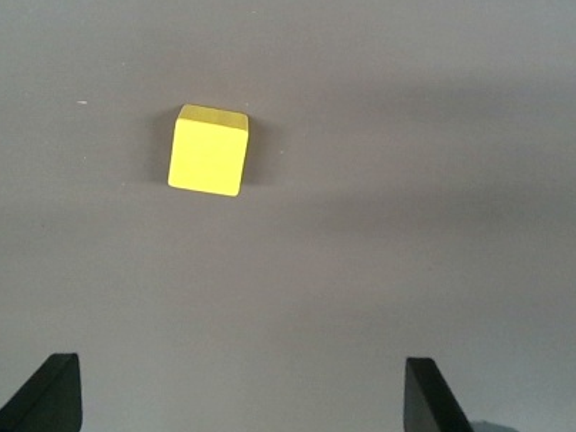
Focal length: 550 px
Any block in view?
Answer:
Yes
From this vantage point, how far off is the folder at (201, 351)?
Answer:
Not in this picture
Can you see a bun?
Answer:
No
